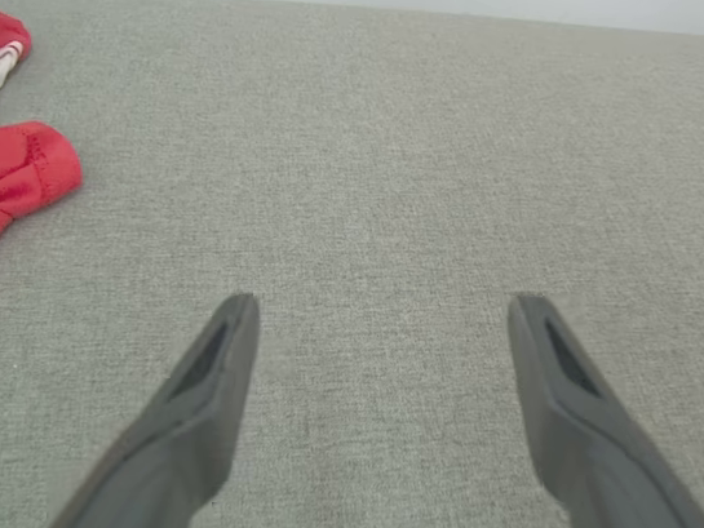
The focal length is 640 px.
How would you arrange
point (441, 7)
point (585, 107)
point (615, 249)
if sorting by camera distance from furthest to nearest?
point (441, 7) → point (585, 107) → point (615, 249)

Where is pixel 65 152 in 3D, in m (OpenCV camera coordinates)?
(-0.120, -0.047, 0.269)

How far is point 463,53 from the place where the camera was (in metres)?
0.397

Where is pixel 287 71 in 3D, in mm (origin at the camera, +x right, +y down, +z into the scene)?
(-36, -107, 351)

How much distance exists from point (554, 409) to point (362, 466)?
0.141 meters

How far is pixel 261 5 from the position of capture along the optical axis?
429 millimetres

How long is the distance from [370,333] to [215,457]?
154 millimetres

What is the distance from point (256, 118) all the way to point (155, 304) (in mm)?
120

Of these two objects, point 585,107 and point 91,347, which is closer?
point 91,347

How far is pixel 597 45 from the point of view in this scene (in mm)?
442

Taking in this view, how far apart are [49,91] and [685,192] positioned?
323mm

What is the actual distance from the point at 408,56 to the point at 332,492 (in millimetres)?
271

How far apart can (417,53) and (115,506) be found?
360 millimetres

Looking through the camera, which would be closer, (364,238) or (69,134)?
(364,238)

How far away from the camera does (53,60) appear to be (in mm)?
338

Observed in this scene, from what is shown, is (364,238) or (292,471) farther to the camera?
(364,238)

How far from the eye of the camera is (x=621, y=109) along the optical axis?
0.366 meters

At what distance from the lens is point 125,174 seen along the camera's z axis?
28.0 cm

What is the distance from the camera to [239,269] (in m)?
0.252

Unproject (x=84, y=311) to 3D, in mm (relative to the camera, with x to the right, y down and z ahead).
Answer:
(-96, 17, 233)

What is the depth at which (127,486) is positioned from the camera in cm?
7.3

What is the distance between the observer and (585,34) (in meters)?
0.458

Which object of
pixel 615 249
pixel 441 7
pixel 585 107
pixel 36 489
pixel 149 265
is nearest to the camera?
pixel 36 489
